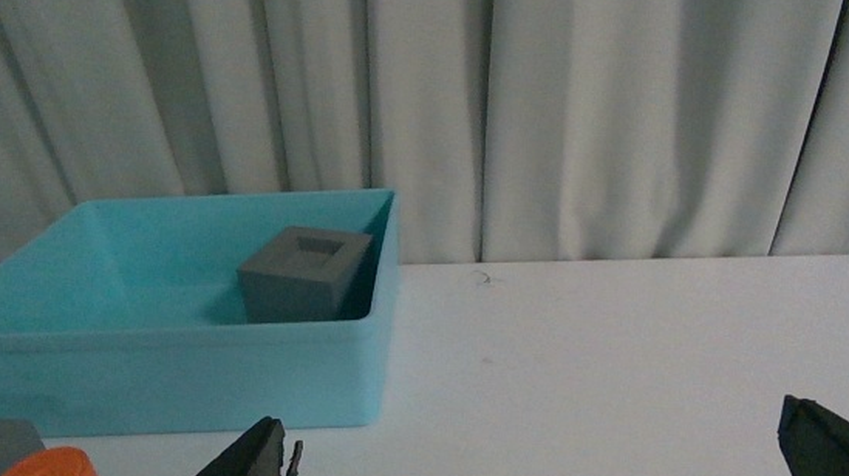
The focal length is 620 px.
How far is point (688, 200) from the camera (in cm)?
66.5
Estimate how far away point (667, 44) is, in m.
0.574
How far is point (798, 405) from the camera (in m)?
0.097
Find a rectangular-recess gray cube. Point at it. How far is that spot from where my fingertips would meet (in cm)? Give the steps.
Where the fingertips would meet: pixel (507, 422), depth ~ 10.0 cm
Rectangular-recess gray cube: pixel (297, 280), depth ~ 50.0 cm
Ahead = object depth - fingertip depth = 50.0 - 10.0 = 40.0 cm
Right of the fingertips ~ -13.8 cm
Down from the fingertips ~ -2.5 cm
Total distance = sqrt(ahead**2 + right**2 + down**2) = sqrt(40.0**2 + (-13.8)**2 + (-2.5)**2) = 42.4 cm
